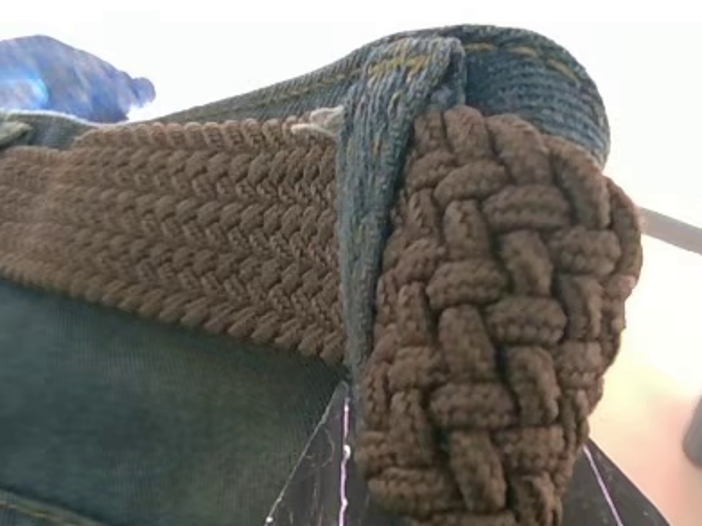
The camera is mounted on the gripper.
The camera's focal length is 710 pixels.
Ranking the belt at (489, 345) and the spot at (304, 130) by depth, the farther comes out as the spot at (304, 130).
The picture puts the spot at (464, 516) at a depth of 6.1 cm.
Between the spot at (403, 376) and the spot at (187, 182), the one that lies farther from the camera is the spot at (187, 182).
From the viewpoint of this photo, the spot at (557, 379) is 6.3 cm away.
